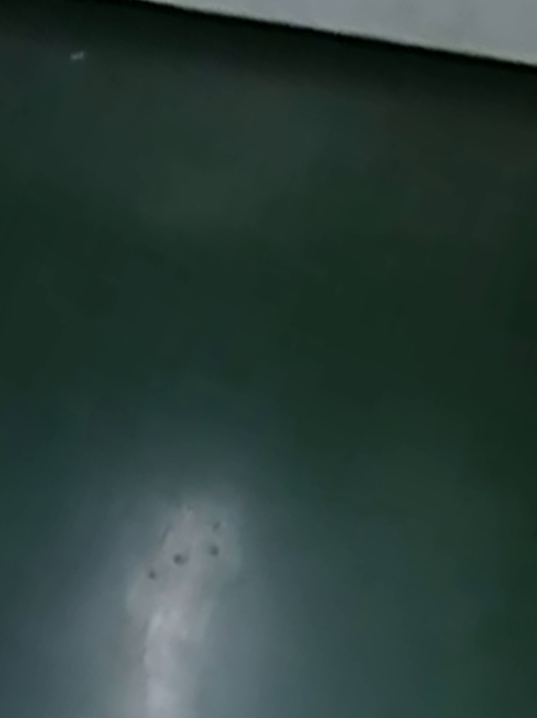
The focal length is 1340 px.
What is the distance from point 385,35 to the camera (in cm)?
52.1

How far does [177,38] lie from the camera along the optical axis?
513mm

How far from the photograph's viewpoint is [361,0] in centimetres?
51.0

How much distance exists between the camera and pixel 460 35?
51.1cm

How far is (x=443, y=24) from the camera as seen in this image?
508 millimetres

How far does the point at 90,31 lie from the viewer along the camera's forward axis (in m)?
0.50

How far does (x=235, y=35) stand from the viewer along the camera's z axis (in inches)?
20.45

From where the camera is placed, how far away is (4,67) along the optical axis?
0.51m
